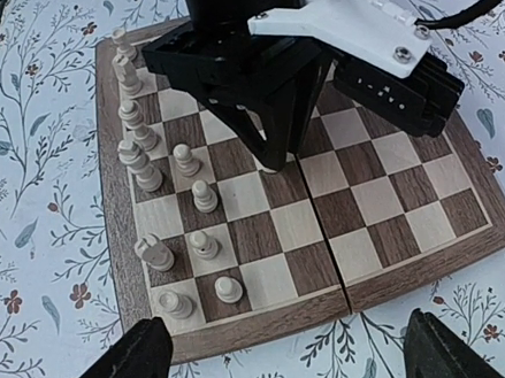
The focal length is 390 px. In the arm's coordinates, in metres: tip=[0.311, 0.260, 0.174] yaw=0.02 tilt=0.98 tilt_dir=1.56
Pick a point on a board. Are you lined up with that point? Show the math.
Board: pixel (376, 211)
Spot straight below the gripper: (277, 344)
Gap right in the picture ~ 0.070 m
Gap up in the picture ~ 0.084 m
Picture right, in the arm's axes = (cos(yaw), sin(yaw)) = (cos(0.02), sin(0.02)) = (1.000, 0.020)
Picture up, in the arm's axes = (-sin(yaw), cos(yaw)) = (-0.020, 1.000)
Move = gap right * picture right + gap up * picture up = 0.070 * (1.000, 0.020) + 0.084 * (-0.020, 1.000) = (0.068, 0.085) m
New position = tip + move = (0.311, 0.260) + (0.068, 0.085) = (0.379, 0.345) m
Length of the move = sqrt(0.068**2 + 0.085**2) = 0.109 m
Lined up (within 0.02 m)? 0.109 >= 0.02, so no
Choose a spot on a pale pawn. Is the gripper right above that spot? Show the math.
Pale pawn: pixel (152, 249)
Spot straight below the gripper: (277, 344)
Gap right in the picture ~ -0.075 m
Gap up in the picture ~ 0.055 m
Picture right, in the arm's axes = (cos(yaw), sin(yaw)) = (cos(0.02), sin(0.02)) = (1.000, 0.020)
Picture up, in the arm's axes = (-sin(yaw), cos(yaw)) = (-0.020, 1.000)
Move = gap right * picture right + gap up * picture up = -0.075 * (1.000, 0.020) + 0.055 * (-0.020, 1.000) = (-0.076, 0.053) m
New position = tip + move = (0.311, 0.260) + (-0.076, 0.053) = (0.235, 0.313) m
Length of the move = sqrt((-0.076)**2 + 0.053**2) = 0.093 m
Lined up (within 0.02 m)? 0.093 >= 0.02, so no
